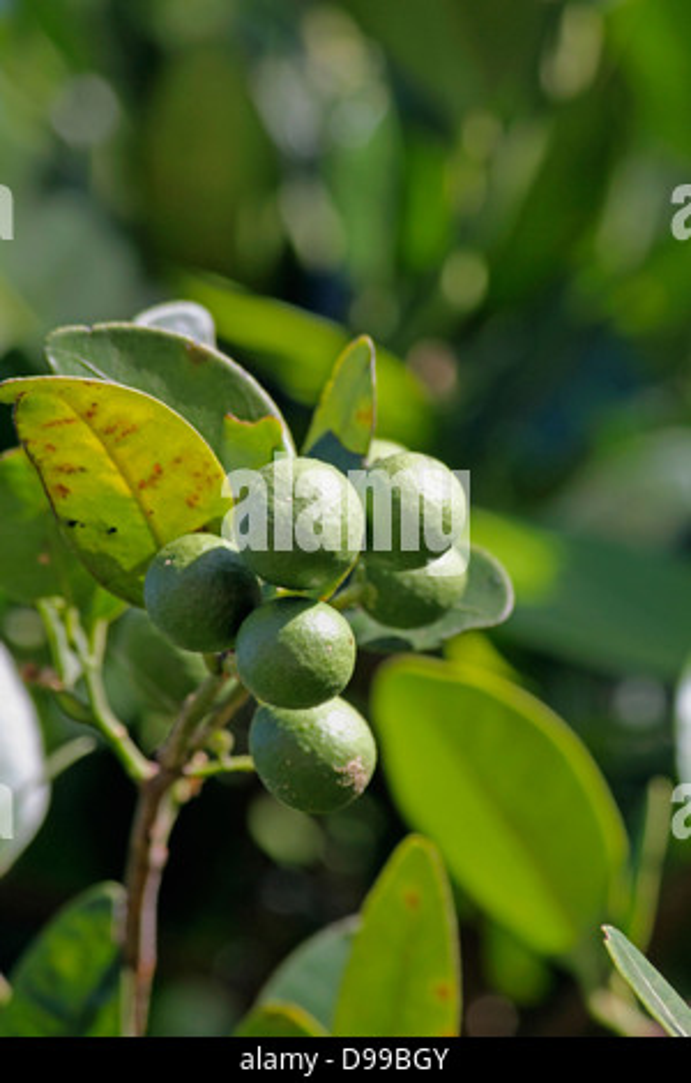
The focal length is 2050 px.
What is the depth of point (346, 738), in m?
0.301
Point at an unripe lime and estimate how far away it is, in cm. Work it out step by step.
Position in the image: (302, 526)
Opposite edges: (302, 459), (302, 588)
Apparent size = 588 − 459 = 129 px
Physical size ≈ 1.8 cm
Depth = focal length × physical size ÷ apparent size = 2050 × 1.8 ÷ 129 = 28.6 cm
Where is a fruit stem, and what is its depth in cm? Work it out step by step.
Position in the image: (160, 832)
Opposite edges: (127, 1031), (210, 676)
Apparent size = √((210 − 127)² + (1031 − 676)²) = 365 px
Physical size ≈ 5.9 cm
Depth = focal length × physical size ÷ apparent size = 2050 × 5.9 ÷ 365 = 33.1 cm
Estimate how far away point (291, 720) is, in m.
0.302
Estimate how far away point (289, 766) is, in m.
0.297
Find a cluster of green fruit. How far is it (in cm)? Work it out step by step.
Position in the image: (302, 614)
Opposite edges: (256, 770), (376, 443)
Apparent size = √((376 − 256)² + (770 − 443)²) = 348 px
Physical size ≈ 5.0 cm
Depth = focal length × physical size ÷ apparent size = 2050 × 5.0 ÷ 348 = 29.5 cm
